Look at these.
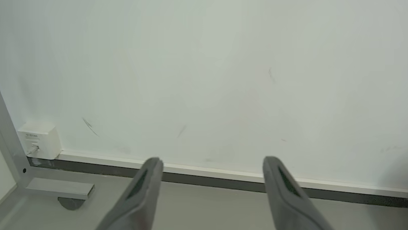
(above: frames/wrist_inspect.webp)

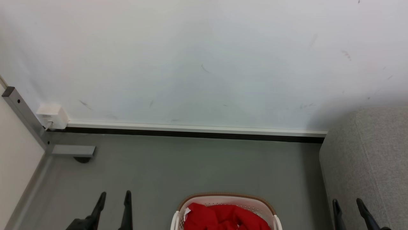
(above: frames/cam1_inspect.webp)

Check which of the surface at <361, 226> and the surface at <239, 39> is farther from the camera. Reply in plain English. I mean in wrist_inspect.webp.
The surface at <361, 226>, I'd say.

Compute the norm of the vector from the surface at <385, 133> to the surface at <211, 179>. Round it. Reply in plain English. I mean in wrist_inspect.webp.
About 50 cm, straight-line.

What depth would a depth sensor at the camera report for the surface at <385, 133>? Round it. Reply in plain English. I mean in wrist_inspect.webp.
The surface at <385, 133> sits about 64 cm away.

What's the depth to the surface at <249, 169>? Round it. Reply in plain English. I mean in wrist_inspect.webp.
Roughly 74 cm.

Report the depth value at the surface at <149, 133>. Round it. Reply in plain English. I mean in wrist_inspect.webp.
It's 71 cm away.

